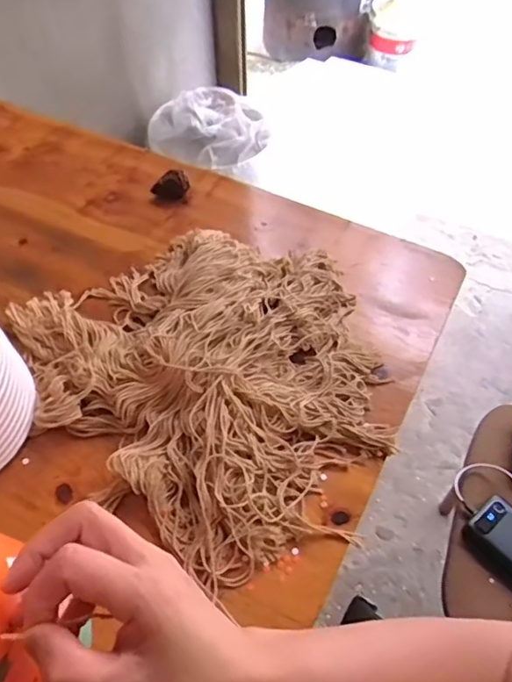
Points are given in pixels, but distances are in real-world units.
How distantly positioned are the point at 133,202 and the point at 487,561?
630 millimetres

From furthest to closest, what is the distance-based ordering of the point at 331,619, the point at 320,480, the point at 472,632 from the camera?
the point at 331,619, the point at 320,480, the point at 472,632

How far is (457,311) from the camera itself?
1426 millimetres

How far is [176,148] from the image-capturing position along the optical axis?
4.062 feet

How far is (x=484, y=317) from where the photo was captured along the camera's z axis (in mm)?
1426

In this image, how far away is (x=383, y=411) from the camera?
1.621ft

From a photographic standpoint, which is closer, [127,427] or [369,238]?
[127,427]

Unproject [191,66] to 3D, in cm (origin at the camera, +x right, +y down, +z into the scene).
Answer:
(-16.7, -71.9, 145.8)

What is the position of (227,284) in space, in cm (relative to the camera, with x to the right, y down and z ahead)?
(-2.7, -5.4, 52.6)

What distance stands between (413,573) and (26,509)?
0.862 m

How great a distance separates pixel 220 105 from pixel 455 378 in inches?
33.50

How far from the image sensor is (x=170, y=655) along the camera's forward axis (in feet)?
0.813

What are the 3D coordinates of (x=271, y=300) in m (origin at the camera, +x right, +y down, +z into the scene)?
(0.016, -0.039, 0.531)

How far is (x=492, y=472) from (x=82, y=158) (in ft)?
2.275

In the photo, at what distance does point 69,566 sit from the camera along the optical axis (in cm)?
24.8

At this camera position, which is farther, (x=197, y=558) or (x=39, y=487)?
(x=39, y=487)

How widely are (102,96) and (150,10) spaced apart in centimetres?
24.8

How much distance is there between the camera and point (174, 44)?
1.373 m

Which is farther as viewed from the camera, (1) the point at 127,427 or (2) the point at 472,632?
(1) the point at 127,427

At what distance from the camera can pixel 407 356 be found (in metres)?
0.519

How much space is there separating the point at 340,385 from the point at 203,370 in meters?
0.125

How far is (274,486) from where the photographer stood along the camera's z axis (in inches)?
17.15

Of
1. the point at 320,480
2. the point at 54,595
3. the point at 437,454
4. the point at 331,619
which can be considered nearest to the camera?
the point at 54,595
